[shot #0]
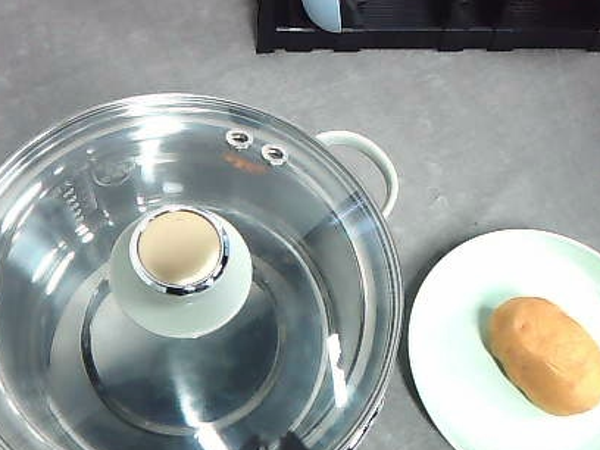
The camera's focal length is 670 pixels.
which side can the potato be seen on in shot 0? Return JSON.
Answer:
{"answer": "right"}
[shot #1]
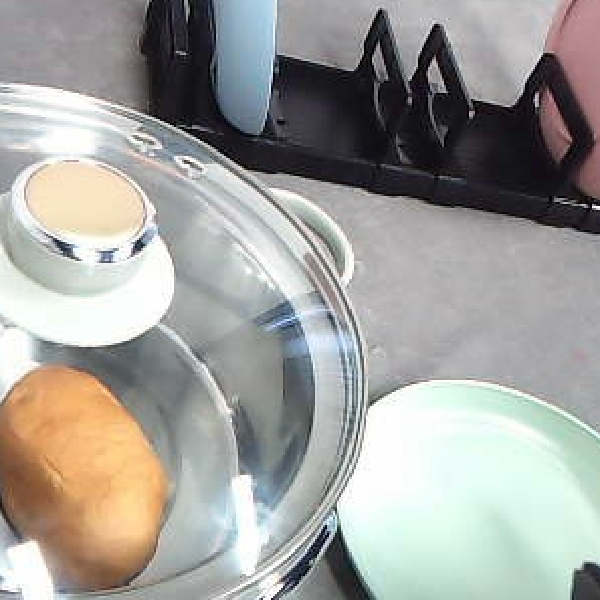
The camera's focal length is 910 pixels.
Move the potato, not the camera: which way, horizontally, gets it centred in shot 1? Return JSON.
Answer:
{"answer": "right"}
